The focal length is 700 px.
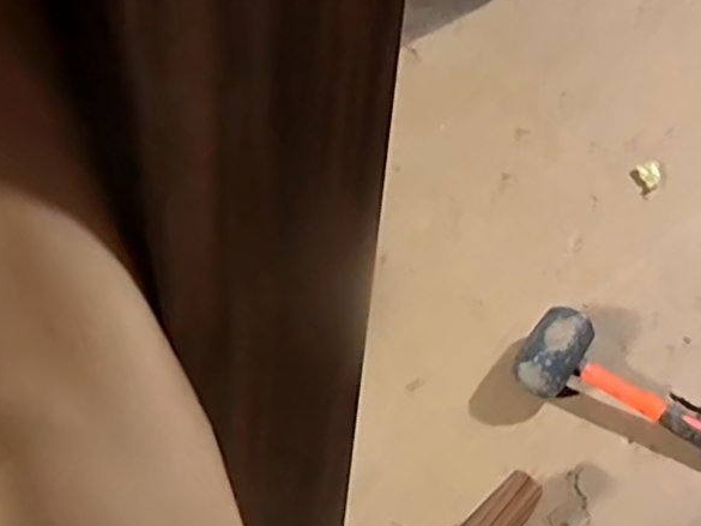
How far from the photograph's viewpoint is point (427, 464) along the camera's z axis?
0.828 metres

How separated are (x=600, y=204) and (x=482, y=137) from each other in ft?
0.852

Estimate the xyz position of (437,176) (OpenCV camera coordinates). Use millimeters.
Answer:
(148, -143, 1167)

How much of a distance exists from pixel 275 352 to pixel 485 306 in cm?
77.2

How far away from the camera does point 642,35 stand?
1447 mm

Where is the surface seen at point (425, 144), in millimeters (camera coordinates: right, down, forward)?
(134, -206, 1225)

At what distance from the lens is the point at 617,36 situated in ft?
4.744

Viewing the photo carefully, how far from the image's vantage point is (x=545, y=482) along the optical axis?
0.797 m

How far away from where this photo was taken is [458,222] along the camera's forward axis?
1.078m

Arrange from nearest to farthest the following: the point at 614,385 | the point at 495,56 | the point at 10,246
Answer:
1. the point at 10,246
2. the point at 614,385
3. the point at 495,56

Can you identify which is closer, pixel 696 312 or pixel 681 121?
pixel 696 312

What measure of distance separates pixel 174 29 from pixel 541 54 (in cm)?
138.7

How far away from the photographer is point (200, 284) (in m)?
0.190

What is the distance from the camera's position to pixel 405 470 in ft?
2.689

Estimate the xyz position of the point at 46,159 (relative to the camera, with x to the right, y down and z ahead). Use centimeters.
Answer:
(-6.3, -2.1, 15.2)

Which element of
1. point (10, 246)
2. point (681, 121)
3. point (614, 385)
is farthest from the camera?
point (681, 121)

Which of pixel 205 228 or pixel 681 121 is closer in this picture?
pixel 205 228

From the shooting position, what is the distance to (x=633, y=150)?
1199 millimetres

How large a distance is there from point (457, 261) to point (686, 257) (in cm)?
34.3

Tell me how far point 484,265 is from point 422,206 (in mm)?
152

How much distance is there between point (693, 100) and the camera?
1.278 m

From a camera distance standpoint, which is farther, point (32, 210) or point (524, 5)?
point (524, 5)
